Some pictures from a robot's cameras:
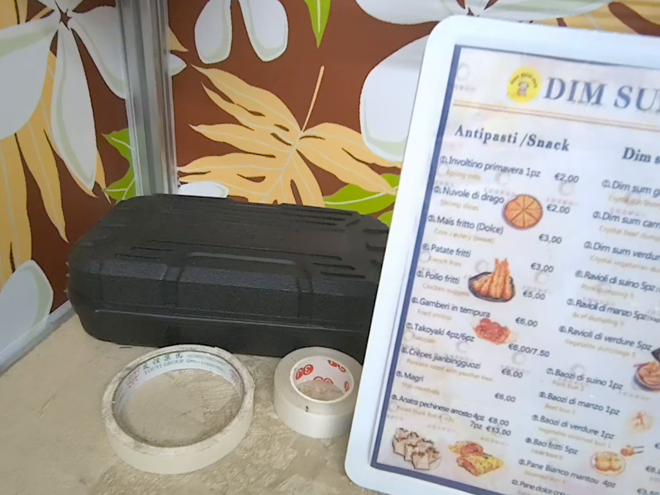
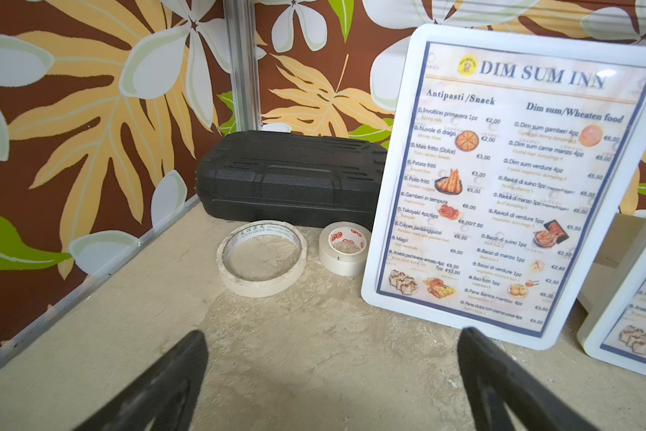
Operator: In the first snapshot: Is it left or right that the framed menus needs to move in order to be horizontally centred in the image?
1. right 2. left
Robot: 2.
